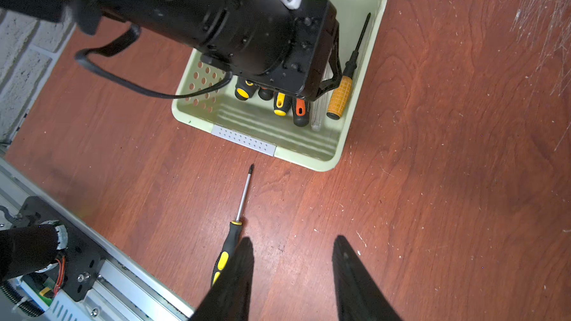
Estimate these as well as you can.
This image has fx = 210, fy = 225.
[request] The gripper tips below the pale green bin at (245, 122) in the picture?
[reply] yes
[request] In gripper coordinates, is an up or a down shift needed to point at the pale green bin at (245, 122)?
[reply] down
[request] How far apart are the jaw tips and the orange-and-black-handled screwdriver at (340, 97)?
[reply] 19.9 cm
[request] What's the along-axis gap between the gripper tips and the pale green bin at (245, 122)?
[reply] 23.3 cm
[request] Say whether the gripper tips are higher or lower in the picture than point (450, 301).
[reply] higher
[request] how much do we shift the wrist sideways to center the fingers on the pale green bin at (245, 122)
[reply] left 8.4 cm
